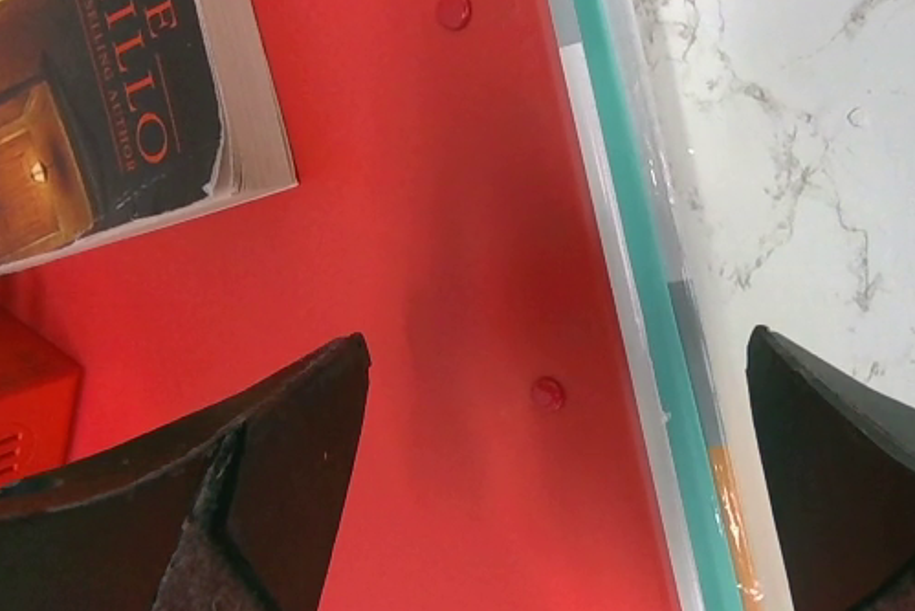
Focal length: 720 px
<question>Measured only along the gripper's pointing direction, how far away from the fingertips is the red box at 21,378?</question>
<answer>~3.2 centimeters</answer>
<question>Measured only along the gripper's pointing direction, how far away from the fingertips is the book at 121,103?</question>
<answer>~6.3 centimeters</answer>
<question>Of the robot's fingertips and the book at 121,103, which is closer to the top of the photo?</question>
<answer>the book at 121,103</answer>
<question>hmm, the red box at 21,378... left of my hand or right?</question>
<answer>left</answer>
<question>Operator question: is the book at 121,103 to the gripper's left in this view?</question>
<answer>yes</answer>
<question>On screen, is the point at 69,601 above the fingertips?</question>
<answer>no</answer>
